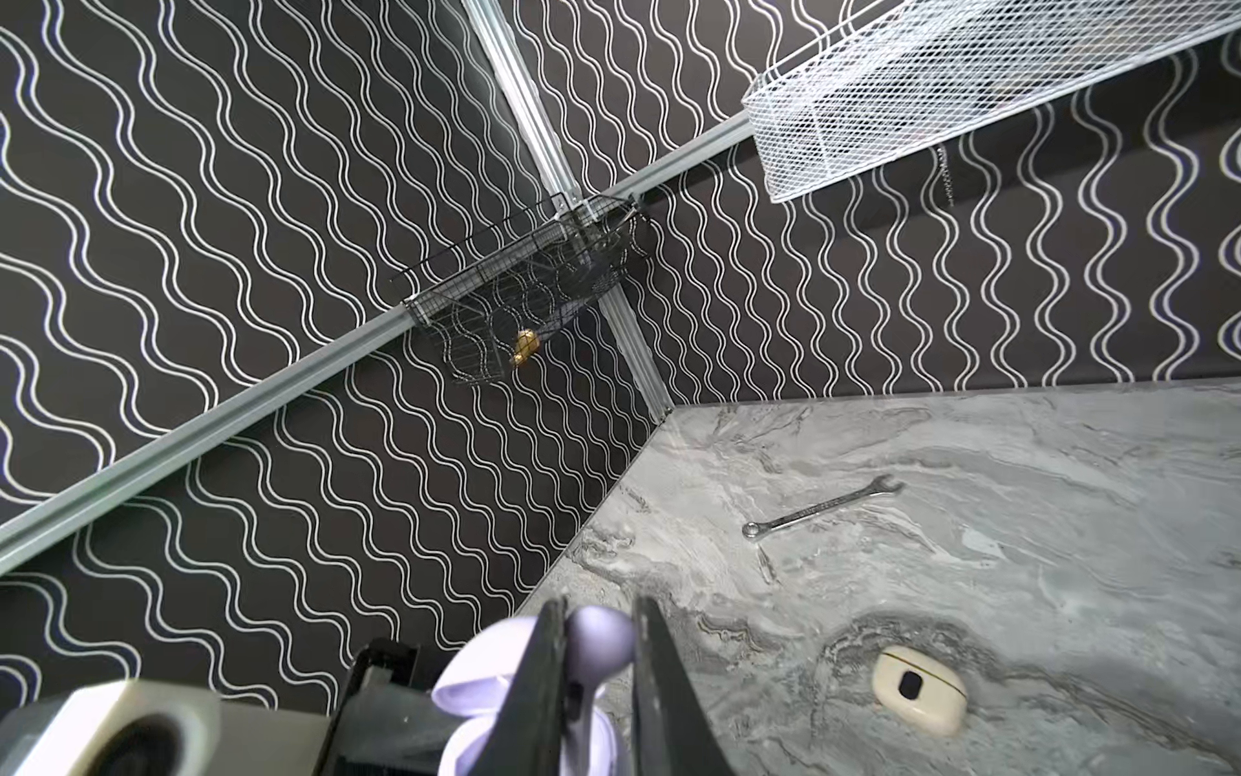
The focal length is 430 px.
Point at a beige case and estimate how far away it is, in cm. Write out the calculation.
Location: (933, 709)
Opposite edges: (905, 720), (935, 660)
Size in pixels = √((935 - 905)² + (720 - 660)²) = 67 px
Physical size ≈ 4.5 cm
Distance from the camera = focal length × physical size / size in pixels = 430 × 4.5 / 67 = 28.9 cm
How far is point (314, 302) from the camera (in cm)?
50.2
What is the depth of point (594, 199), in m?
0.73
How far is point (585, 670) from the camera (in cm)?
8.1
